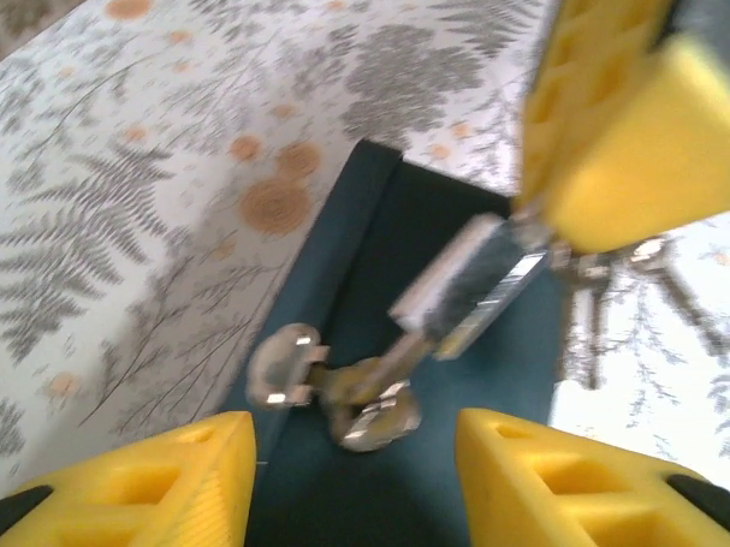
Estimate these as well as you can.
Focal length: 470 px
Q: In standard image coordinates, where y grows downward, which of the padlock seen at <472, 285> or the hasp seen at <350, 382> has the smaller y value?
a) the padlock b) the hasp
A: a)
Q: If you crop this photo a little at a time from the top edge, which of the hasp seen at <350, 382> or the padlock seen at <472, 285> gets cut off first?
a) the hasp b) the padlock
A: b)
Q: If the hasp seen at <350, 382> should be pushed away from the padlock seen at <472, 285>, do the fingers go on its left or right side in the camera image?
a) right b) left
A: a)
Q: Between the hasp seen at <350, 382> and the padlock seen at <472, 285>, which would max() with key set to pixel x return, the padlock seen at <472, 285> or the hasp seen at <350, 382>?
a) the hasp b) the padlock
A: b)
